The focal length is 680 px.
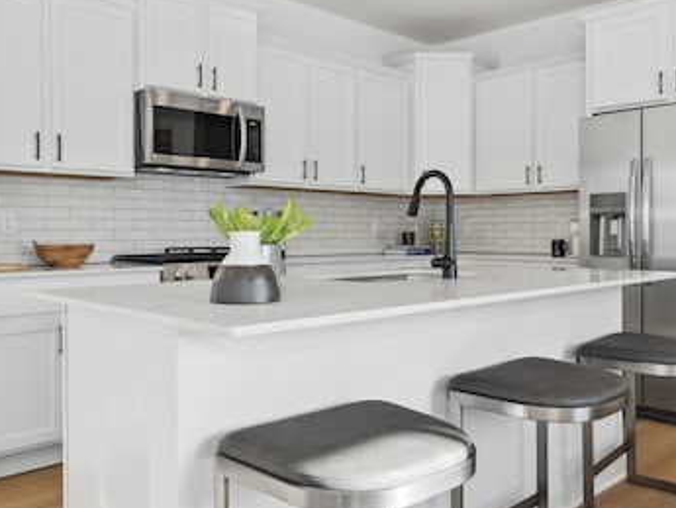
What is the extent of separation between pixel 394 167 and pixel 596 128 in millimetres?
1657

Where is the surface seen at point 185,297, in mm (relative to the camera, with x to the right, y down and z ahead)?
(-417, 116, 1891)

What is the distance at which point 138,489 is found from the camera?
5.56 ft

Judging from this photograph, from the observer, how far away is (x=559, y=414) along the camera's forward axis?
6.06 feet

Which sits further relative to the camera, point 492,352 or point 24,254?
point 24,254

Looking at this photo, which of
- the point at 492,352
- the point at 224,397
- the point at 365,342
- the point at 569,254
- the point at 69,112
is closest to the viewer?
the point at 224,397

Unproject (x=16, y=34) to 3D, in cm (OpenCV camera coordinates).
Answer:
(-158, -109, 337)

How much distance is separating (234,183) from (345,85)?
1.17 metres

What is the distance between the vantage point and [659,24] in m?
4.04

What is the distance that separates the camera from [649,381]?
3998mm

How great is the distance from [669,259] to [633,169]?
58 centimetres

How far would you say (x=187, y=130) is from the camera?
13.0 ft

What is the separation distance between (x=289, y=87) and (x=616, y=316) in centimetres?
269

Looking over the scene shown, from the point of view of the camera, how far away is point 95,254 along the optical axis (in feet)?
13.1

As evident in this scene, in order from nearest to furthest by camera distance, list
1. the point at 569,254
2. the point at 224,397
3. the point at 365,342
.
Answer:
the point at 224,397 < the point at 365,342 < the point at 569,254

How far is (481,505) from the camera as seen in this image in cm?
233

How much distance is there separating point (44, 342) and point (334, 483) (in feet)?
7.73

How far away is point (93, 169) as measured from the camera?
370cm

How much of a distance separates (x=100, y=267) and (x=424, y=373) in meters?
2.04

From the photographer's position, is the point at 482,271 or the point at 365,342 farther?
the point at 482,271

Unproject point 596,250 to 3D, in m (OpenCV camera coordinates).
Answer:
(1.65, -0.03, 4.26)

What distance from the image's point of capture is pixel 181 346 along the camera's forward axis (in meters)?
1.52

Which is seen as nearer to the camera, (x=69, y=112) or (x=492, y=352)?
(x=492, y=352)
